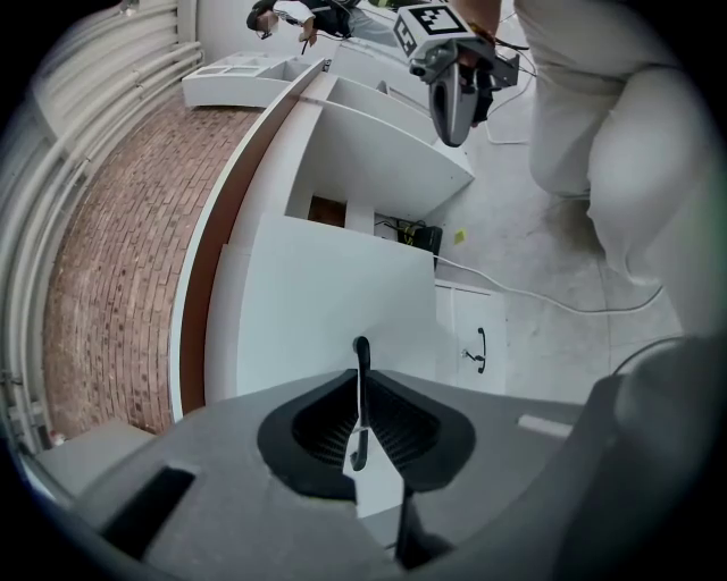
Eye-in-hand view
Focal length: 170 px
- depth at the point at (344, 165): 23.8 inches
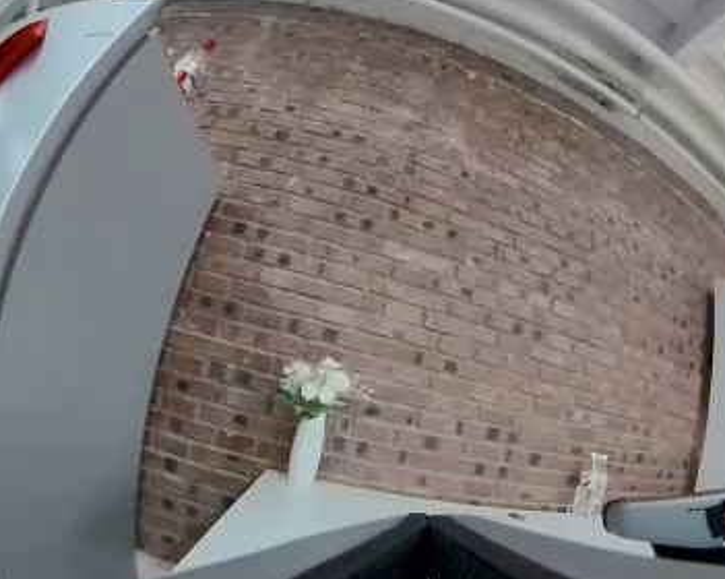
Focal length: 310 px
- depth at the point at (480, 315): 36.3 inches
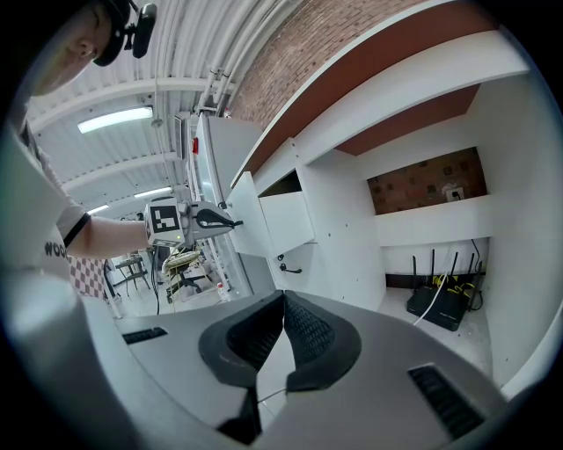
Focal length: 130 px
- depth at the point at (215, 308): 2.7 inches
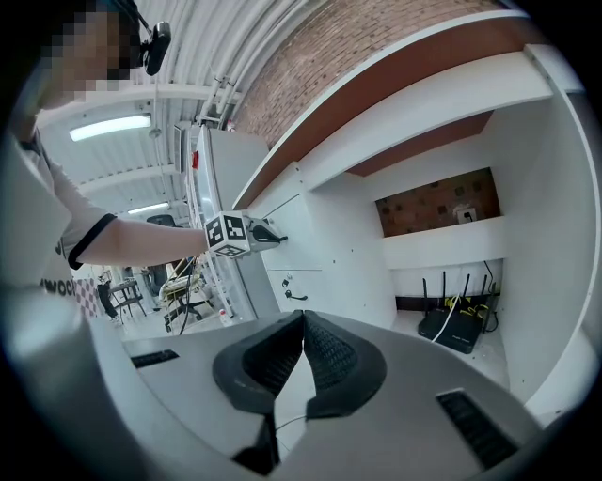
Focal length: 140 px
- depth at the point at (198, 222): 44.2 inches
